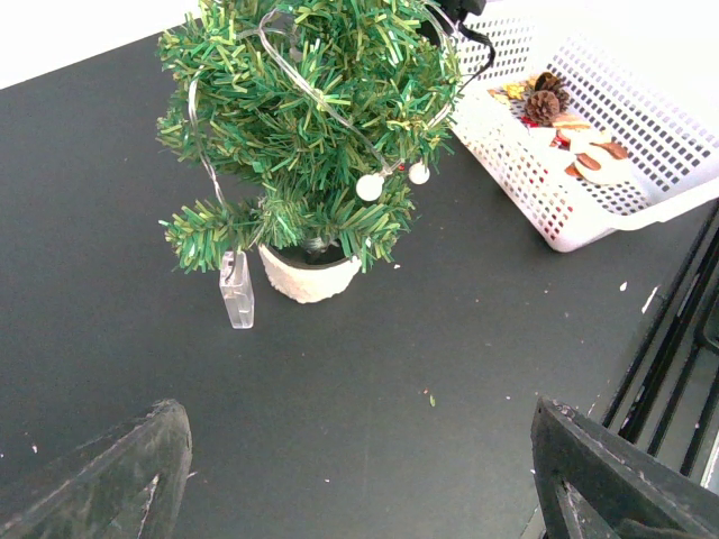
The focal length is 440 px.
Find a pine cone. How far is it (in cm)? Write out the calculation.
Position in the image: (543, 106)
Edge pixels: (542, 91), (542, 125)
Apparent size = 125 - 91 = 34 px
Actual size ≈ 4.6 cm
Distance = focal length · actual size / apparent size = 440 · 4.6 / 34 = 59.5 cm
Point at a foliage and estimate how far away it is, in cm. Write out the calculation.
Position in the image: (265, 135)
Edge pixels: (158, 135), (447, 135)
Apparent size = 447 - 158 = 289 px
Actual size ≈ 17.3 cm
Distance = focal length · actual size / apparent size = 440 · 17.3 / 289 = 26.3 cm
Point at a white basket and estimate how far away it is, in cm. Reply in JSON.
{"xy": [672, 148], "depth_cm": 53.1}
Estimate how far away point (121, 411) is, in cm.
34.1
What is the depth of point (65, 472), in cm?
6.5
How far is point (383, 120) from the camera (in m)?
0.210
